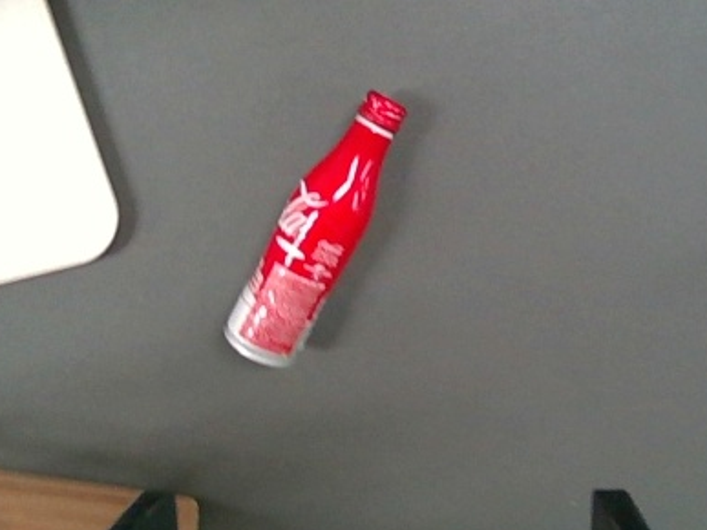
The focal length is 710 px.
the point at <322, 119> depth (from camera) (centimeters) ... 47.2
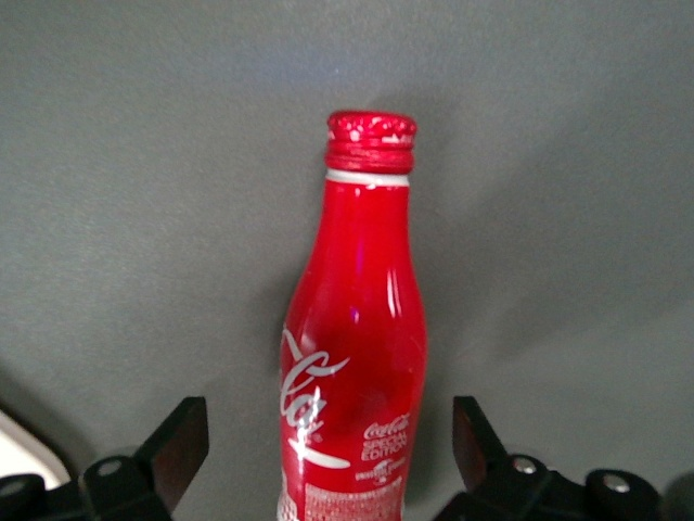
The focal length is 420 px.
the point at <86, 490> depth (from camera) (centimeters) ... 8.9
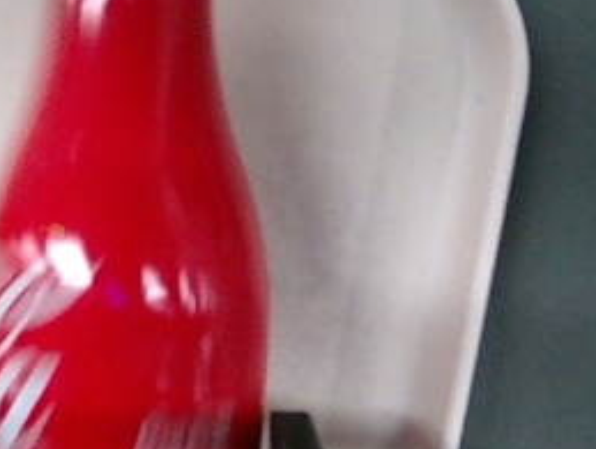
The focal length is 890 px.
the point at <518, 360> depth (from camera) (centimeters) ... 20.1
